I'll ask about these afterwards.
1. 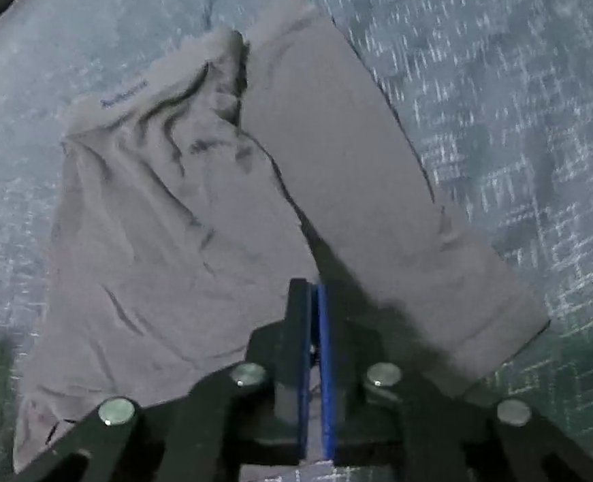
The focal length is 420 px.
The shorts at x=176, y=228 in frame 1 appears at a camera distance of 205mm.
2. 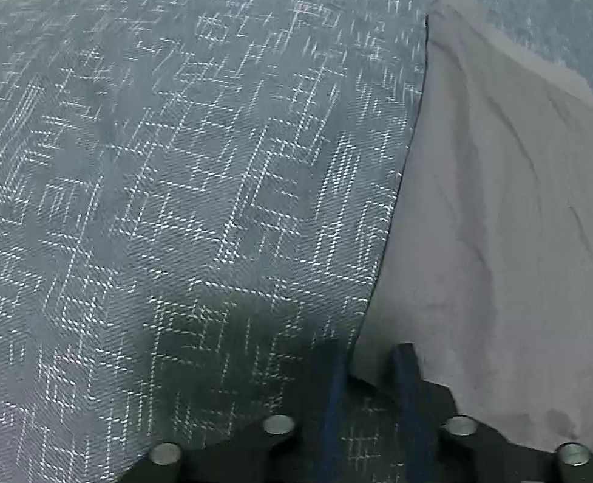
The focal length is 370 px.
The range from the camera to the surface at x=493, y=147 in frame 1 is 162mm.
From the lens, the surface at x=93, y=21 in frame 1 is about 424mm away.
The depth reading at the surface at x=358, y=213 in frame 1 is 173mm.
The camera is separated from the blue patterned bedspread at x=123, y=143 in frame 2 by 116mm.
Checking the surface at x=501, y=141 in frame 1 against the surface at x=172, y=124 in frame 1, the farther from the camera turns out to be the surface at x=172, y=124 in frame 1.
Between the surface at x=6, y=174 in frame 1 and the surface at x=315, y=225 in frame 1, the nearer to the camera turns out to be the surface at x=315, y=225 in frame 1.
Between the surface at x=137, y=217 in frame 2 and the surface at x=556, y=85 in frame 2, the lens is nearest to the surface at x=137, y=217 in frame 2.
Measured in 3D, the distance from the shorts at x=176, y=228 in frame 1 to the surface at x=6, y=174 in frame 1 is 274mm.
